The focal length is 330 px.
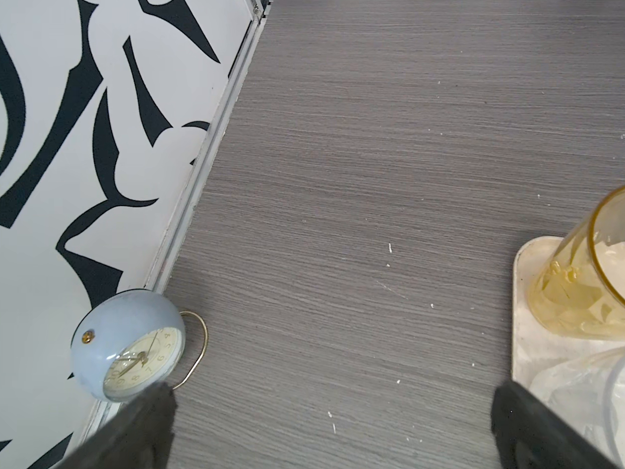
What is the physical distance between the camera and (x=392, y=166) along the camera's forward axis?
37.7 cm

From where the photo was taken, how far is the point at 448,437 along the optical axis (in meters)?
0.282

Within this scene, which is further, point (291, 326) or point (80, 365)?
point (291, 326)

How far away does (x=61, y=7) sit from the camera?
29.3 cm

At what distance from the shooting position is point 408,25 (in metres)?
0.447

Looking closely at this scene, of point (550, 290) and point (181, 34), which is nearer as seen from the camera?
point (550, 290)

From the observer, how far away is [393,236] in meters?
0.348

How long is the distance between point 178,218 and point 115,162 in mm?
93

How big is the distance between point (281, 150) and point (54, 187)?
0.234 meters

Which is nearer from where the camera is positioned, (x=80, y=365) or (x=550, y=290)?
(x=550, y=290)

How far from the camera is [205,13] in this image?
46.0 centimetres

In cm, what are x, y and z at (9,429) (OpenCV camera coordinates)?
(-27.6, 16.5, 32.3)

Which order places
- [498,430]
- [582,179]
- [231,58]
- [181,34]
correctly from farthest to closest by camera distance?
[231,58], [181,34], [582,179], [498,430]

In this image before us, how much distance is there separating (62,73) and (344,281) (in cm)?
32.2

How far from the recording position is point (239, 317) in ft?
1.162

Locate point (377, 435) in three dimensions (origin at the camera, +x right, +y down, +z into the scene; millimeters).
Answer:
(56, 161, 294)

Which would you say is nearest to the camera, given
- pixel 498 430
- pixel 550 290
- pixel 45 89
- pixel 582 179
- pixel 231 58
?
pixel 498 430

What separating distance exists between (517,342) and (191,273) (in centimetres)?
33.2

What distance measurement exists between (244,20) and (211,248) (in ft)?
1.234

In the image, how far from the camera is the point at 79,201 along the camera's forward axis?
34.6 cm

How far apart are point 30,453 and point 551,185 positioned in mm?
577

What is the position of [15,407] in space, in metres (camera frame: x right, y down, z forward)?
(-0.273, 0.148, 0.325)

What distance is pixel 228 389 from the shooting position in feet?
1.090
